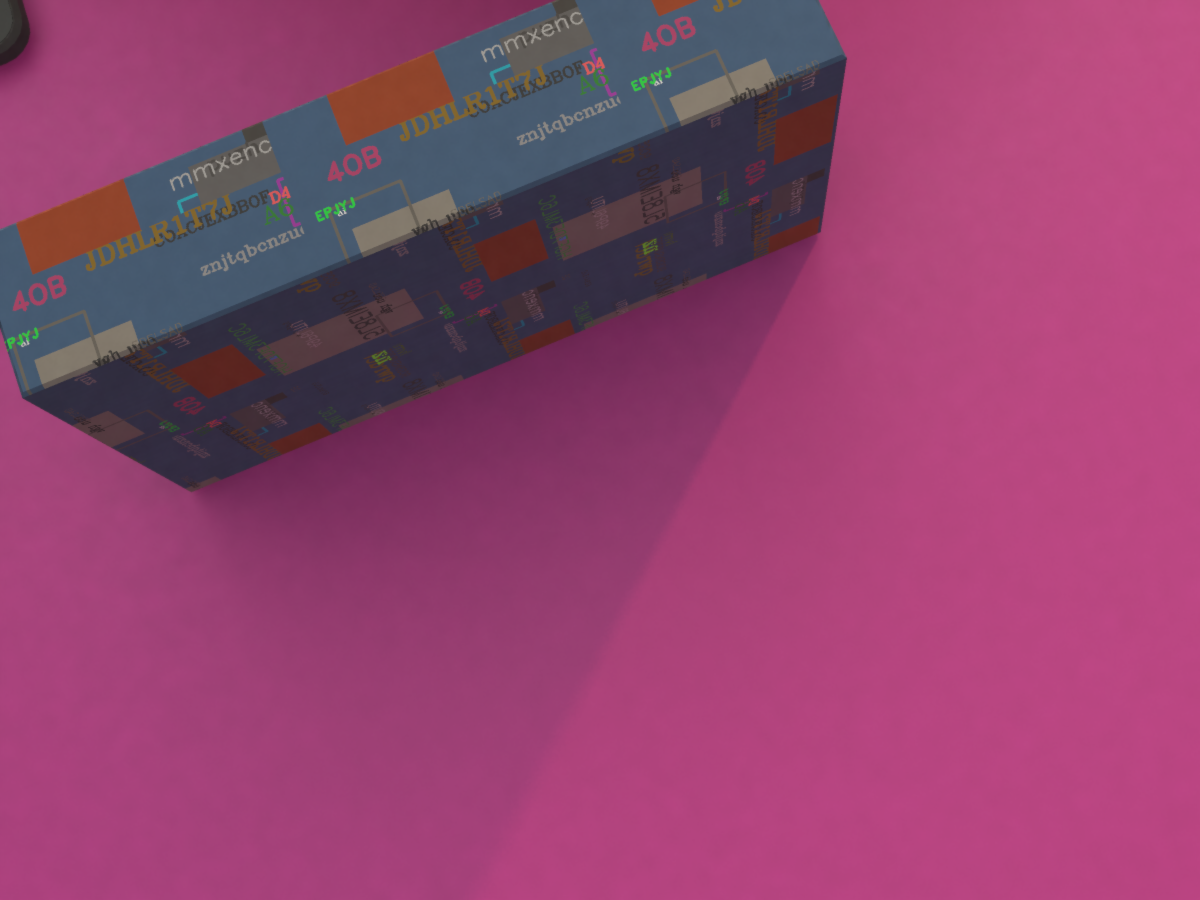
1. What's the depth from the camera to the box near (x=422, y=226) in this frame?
~30.2 centimeters
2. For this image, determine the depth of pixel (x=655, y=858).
~36.6 centimeters
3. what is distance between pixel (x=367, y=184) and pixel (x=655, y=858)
~17.5 centimeters
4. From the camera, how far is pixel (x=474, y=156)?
~30.4 centimeters
